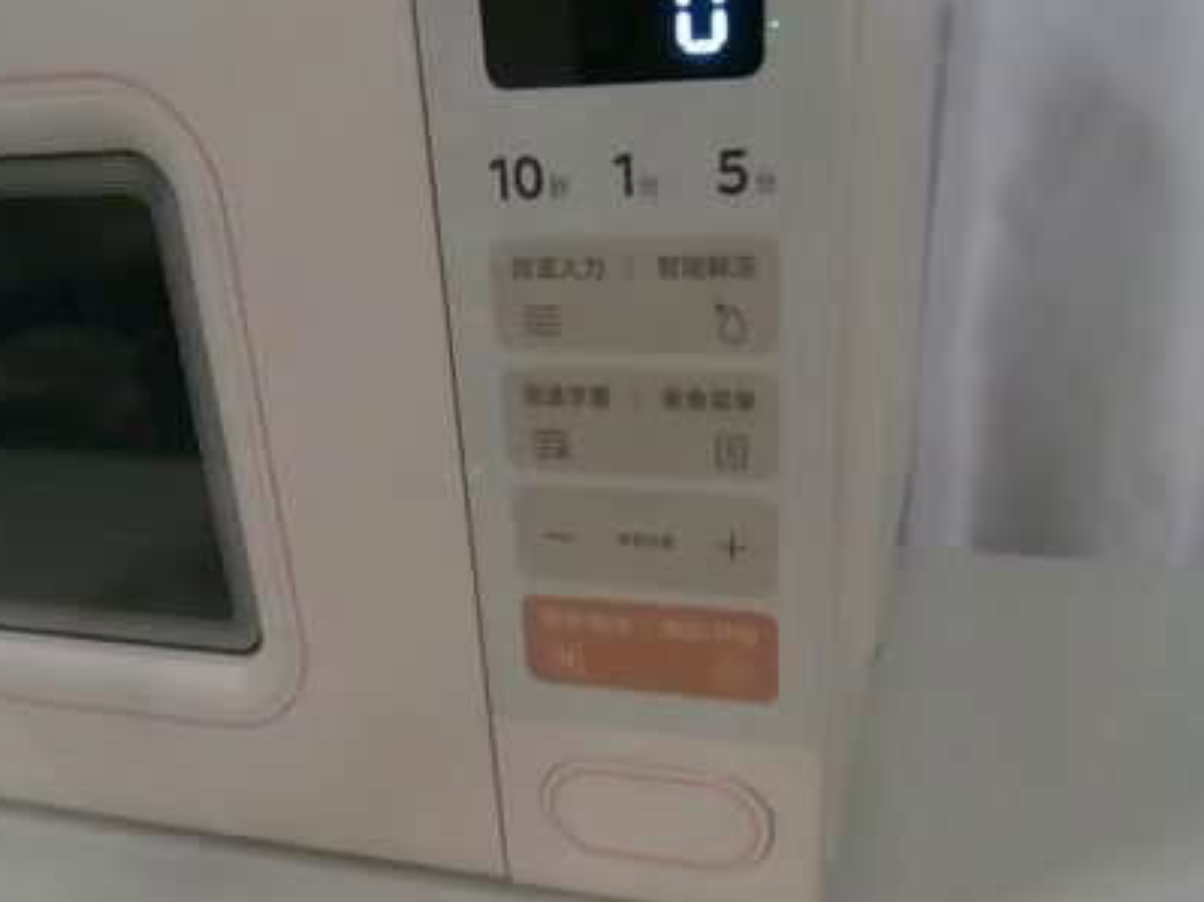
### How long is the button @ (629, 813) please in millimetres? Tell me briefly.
The overall length of the button @ (629, 813) works out to 54 millimeters.

